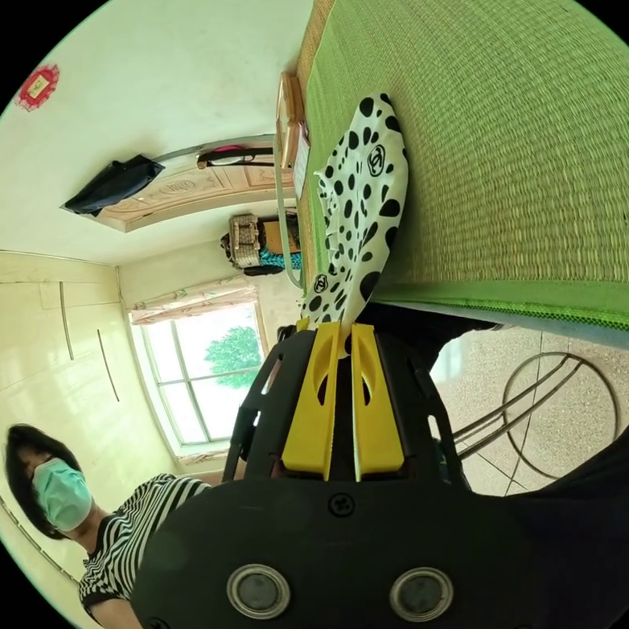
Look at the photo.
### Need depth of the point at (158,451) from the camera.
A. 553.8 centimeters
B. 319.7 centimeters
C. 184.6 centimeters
B

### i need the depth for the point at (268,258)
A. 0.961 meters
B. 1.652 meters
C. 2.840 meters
C

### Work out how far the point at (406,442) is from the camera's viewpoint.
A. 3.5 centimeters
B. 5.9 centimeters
B

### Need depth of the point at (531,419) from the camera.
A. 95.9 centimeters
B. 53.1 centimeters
B

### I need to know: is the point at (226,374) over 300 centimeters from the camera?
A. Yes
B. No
A

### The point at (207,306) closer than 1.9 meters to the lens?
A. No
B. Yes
A

